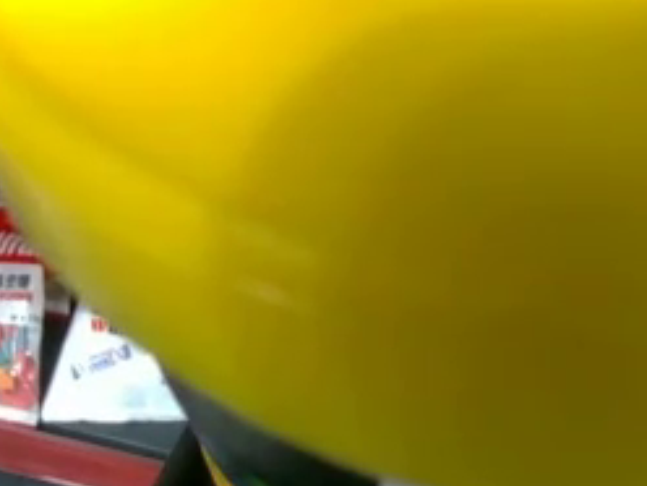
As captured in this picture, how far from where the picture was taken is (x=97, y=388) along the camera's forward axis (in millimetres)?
646

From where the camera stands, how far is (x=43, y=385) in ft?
2.170

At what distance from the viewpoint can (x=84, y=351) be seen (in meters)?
0.656

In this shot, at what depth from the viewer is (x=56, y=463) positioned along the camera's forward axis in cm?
65.6

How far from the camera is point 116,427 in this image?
0.640m
